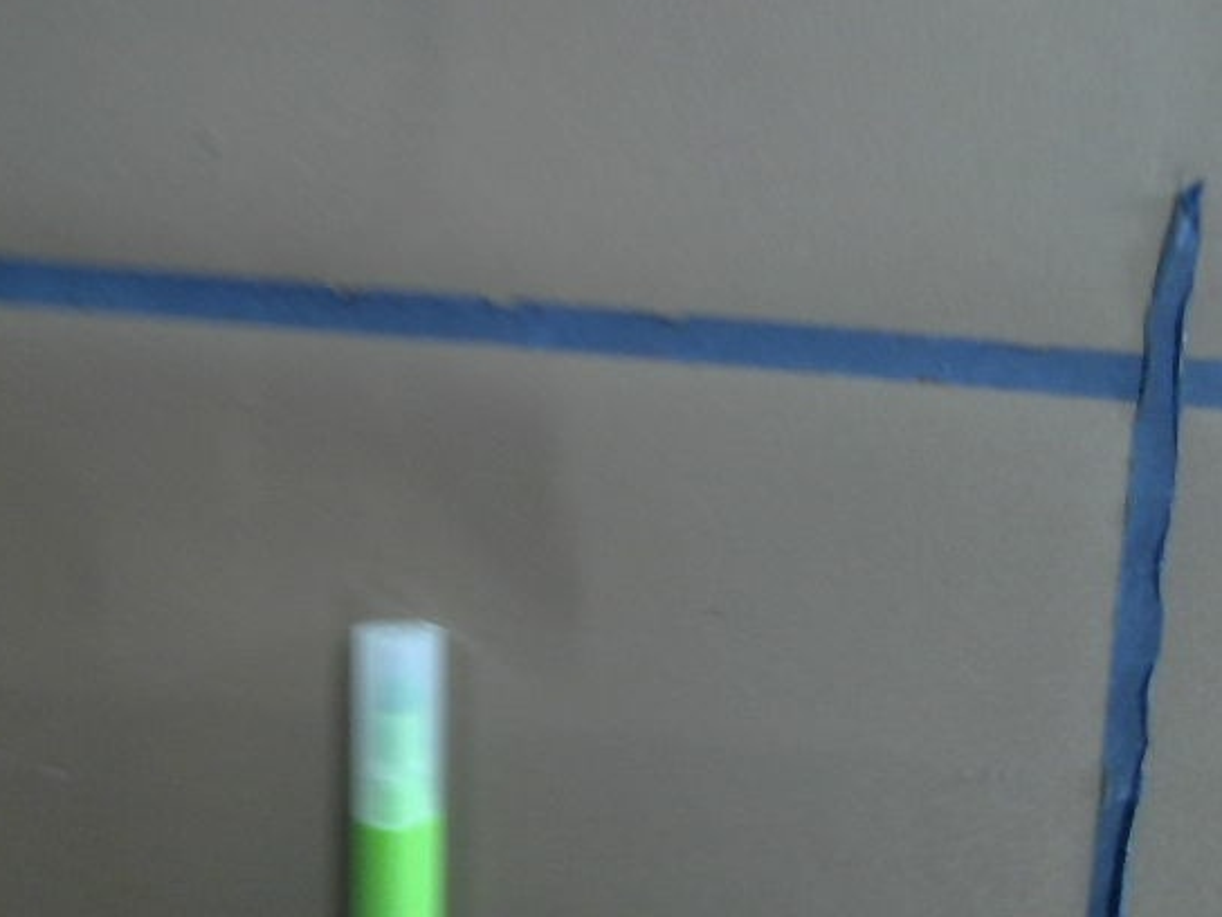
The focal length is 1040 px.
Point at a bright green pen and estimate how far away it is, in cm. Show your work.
Pixel: (400, 807)
Endpoints: (347, 768), (448, 768)
Size in the image = 448 - 347 = 101 px
Actual size ≈ 2.0 cm
Depth = focal length × actual size / size in the image = 1040 × 2.0 / 101 = 20.6 cm
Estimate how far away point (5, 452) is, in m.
0.208
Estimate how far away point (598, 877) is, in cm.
20.9
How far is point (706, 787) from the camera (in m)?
0.209
